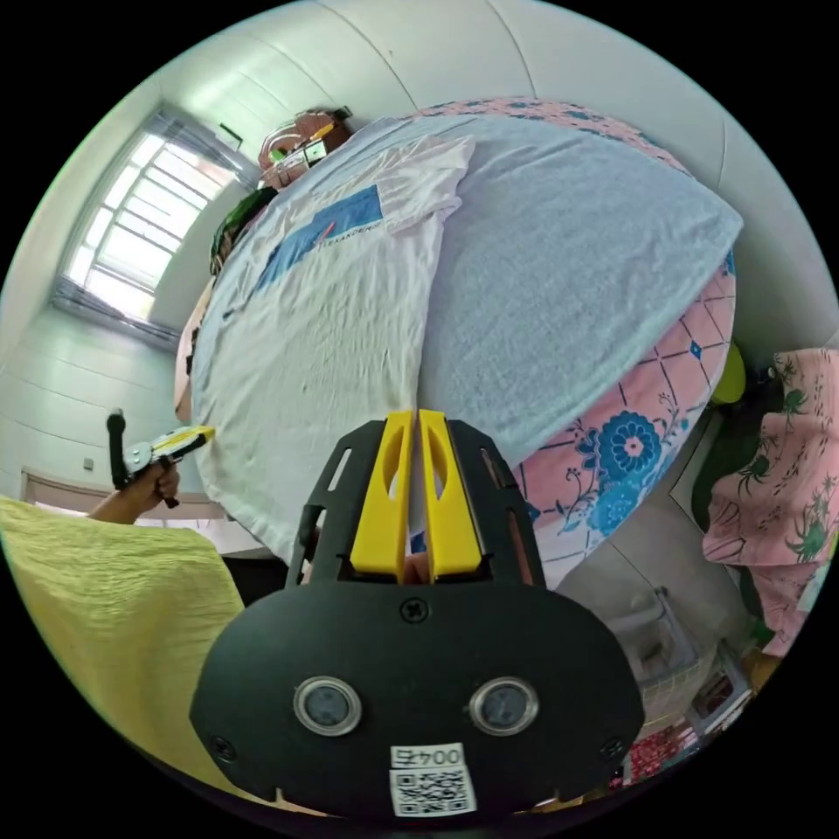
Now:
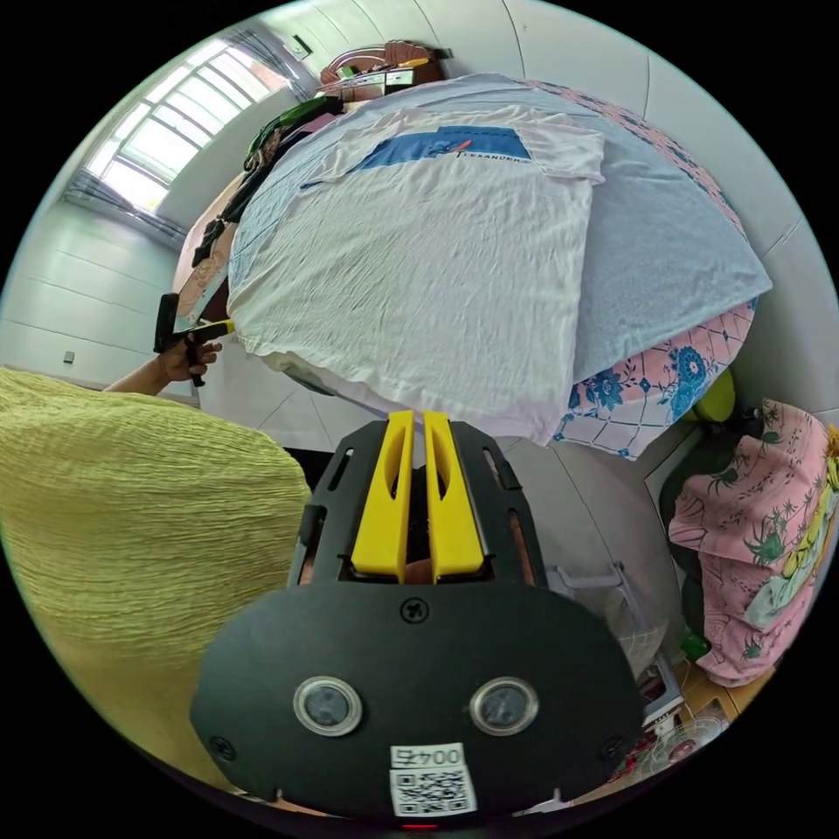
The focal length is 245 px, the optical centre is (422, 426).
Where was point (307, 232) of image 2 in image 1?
[226, 371]
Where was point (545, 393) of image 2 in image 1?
hidden
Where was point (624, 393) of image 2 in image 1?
hidden
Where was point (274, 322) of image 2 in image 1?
[214, 466]
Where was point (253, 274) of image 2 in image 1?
[202, 413]
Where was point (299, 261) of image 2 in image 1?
[222, 405]
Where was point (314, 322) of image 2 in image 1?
[233, 470]
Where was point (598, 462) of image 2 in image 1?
hidden
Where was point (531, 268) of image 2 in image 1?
[363, 387]
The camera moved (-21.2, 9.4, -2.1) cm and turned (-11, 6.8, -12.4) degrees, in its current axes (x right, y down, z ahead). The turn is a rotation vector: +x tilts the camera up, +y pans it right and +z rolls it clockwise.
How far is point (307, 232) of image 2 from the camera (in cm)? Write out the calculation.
Same point in image 1: (226, 371)
Lens distortion: too large to triangulate
Estimated depth ≈ 36.7 cm
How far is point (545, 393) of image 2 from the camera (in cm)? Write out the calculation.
Same point in image 1: hidden, so can't triangulate
Estimated depth ≈ 24.2 cm
